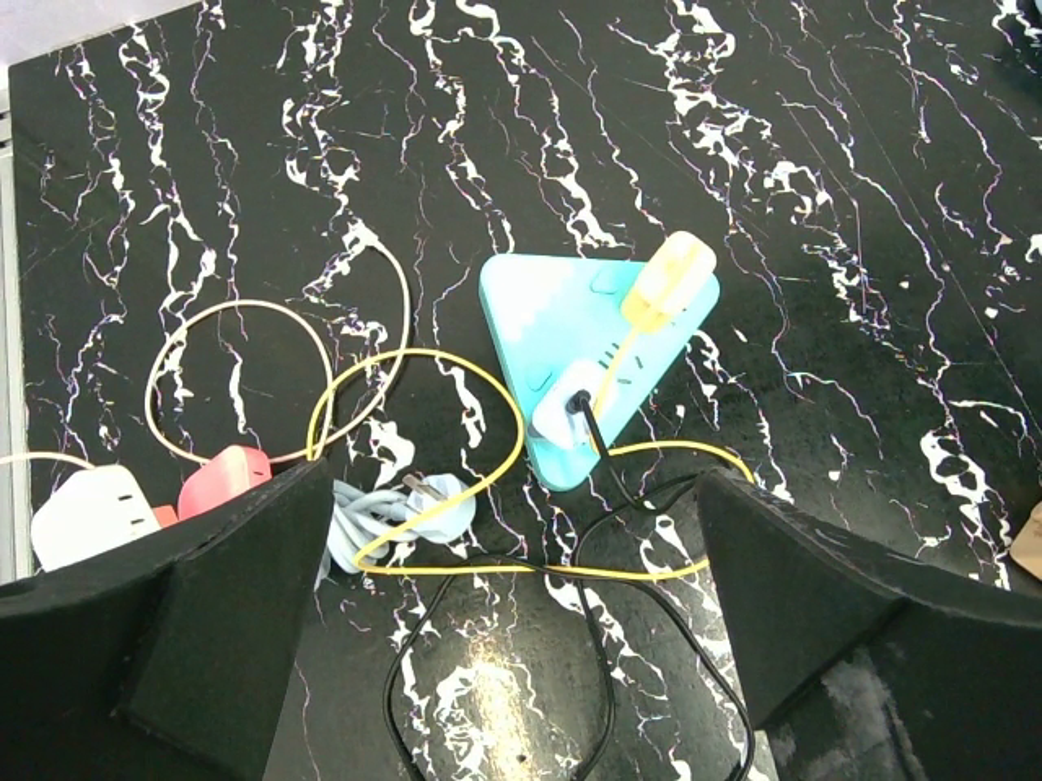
Taking the white plug at x=100, y=511 as reference, the yellow plug at x=678, y=269 appears on the right side in the photo.
the on-screen vertical direction for getting the yellow plug at x=678, y=269 to the white plug at x=100, y=511 is down
